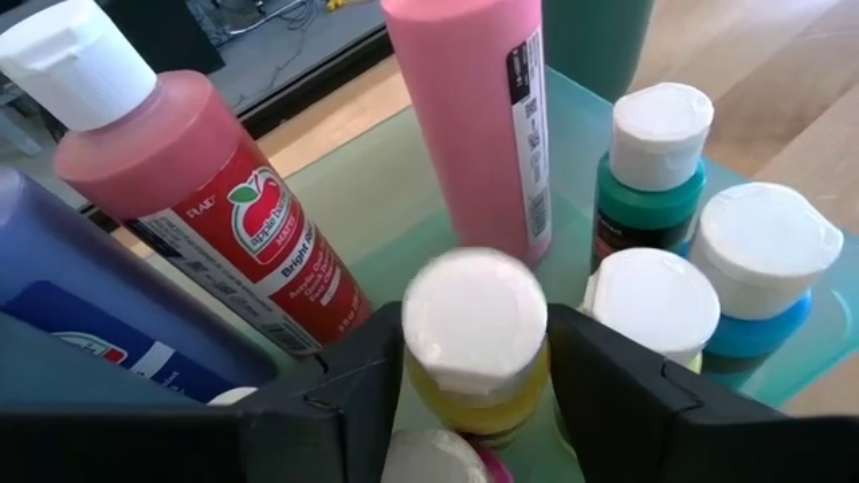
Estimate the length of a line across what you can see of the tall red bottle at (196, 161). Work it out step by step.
True size: about 4.7 cm
Endpoints: (138, 237), (232, 115)
Size in the image = sqrt((232 - 138)^2 + (237 - 115)^2) = 154 px
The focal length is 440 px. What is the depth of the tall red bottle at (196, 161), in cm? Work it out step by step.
Depth = focal length * true size / size in the image = 440 * 4.7 / 154 = 13.4 cm
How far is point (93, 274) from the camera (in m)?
0.13
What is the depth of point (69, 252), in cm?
12.5
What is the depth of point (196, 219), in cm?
13.0
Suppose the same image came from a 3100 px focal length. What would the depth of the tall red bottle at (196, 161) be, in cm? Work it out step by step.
Depth = focal length * true size / size in the image = 3100 * 4.7 / 154 = 94.6 cm
